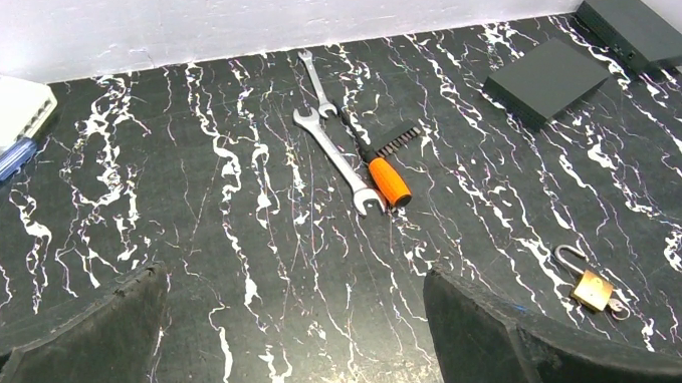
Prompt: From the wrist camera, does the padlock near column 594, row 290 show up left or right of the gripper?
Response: Right

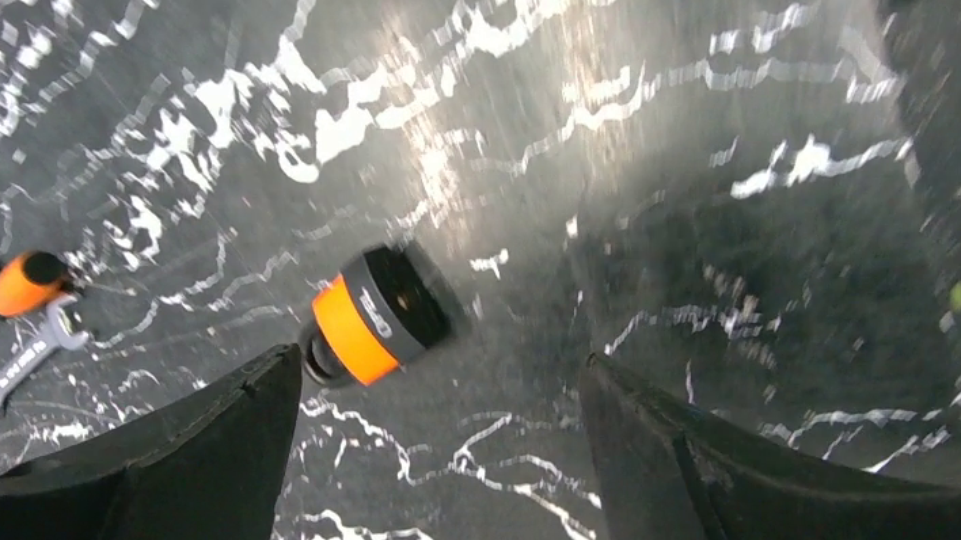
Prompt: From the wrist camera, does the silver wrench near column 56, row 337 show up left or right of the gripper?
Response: Left

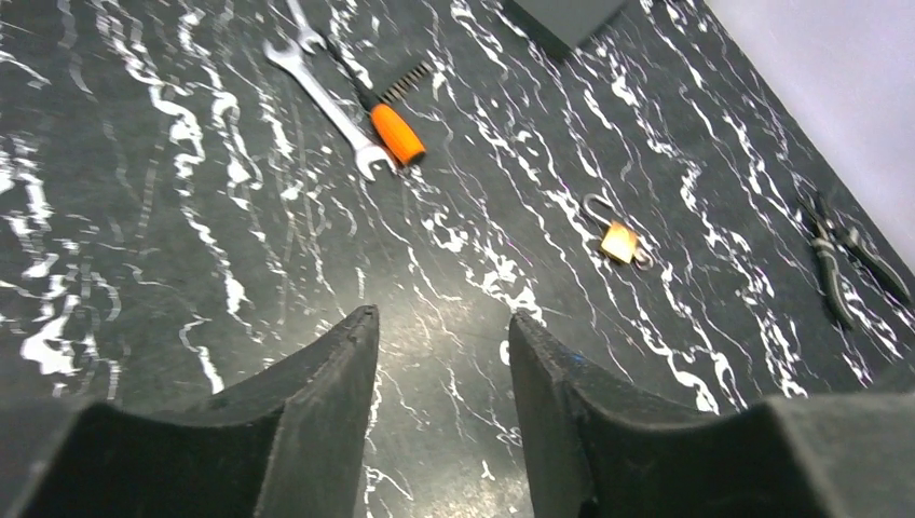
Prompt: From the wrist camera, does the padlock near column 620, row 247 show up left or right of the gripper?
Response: Right

